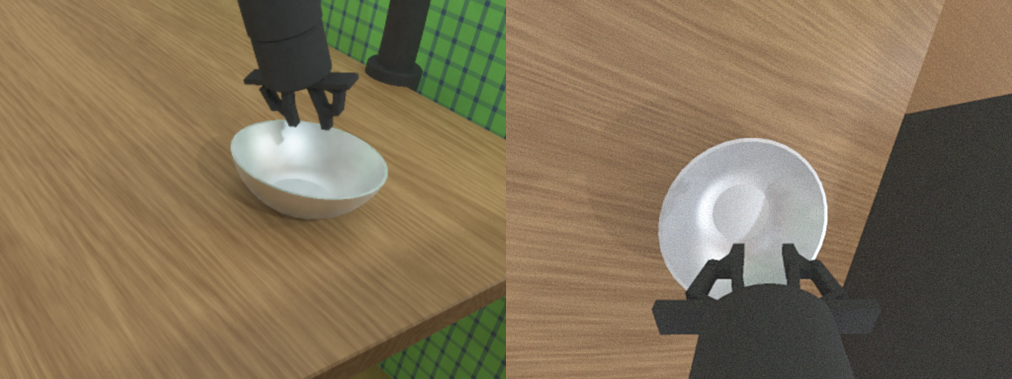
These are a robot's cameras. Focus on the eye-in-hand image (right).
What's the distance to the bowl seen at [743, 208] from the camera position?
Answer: Approx. 0.230 m
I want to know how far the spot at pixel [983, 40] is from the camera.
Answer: Approx. 1.272 m
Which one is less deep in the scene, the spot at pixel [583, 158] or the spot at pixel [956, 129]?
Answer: The spot at pixel [583, 158]
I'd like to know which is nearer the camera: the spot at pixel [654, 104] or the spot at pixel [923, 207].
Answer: The spot at pixel [654, 104]
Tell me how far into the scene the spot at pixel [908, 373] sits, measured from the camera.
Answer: Approx. 0.457 m
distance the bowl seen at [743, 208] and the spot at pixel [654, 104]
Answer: Approx. 0.136 m
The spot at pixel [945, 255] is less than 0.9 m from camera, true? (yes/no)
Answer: Yes
